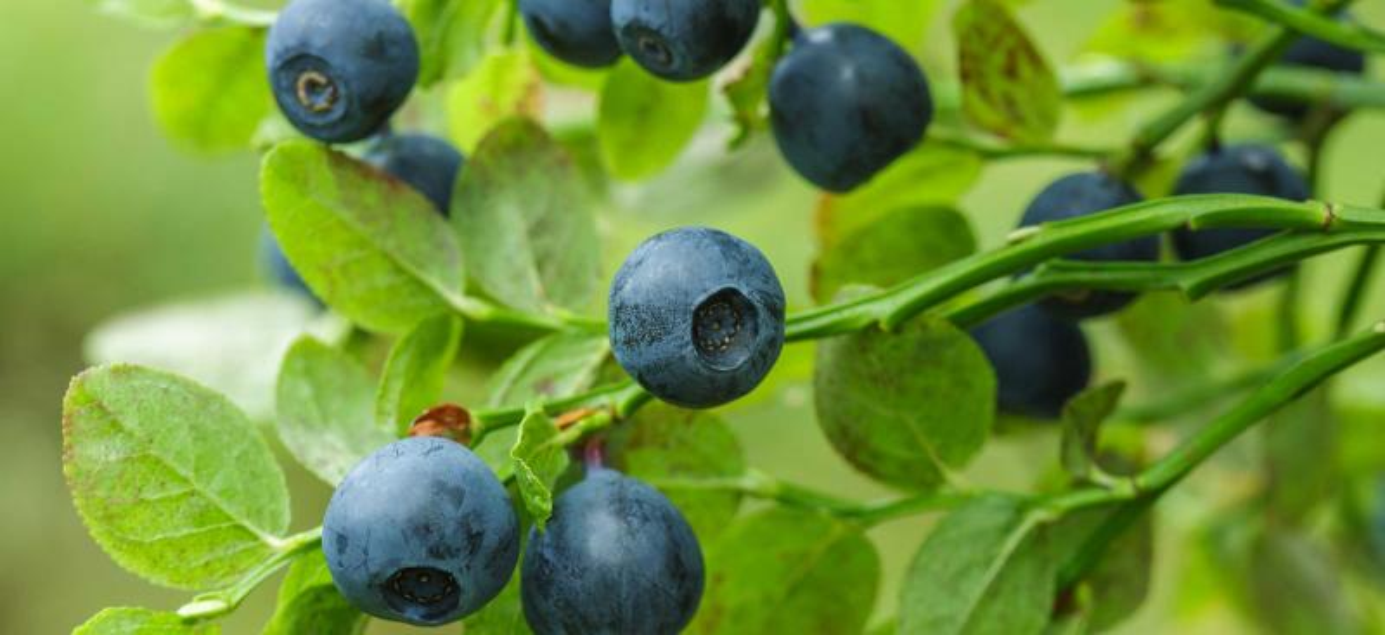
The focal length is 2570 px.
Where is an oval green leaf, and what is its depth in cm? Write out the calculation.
Pixel: (170, 476)
Opposite edges: (71, 384), (262, 559)
Size in the image = sqrt((262 - 71)^2 + (559 - 384)^2) = 259 px
True size: about 1.2 cm
Distance from the camera = focal length * true size / size in the image = 2570 * 1.2 / 259 = 11.9 cm
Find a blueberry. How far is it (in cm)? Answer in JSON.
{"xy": [421, 533], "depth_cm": 11.0}
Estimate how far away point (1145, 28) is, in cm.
17.4
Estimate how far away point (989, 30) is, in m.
0.139
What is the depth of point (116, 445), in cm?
11.7
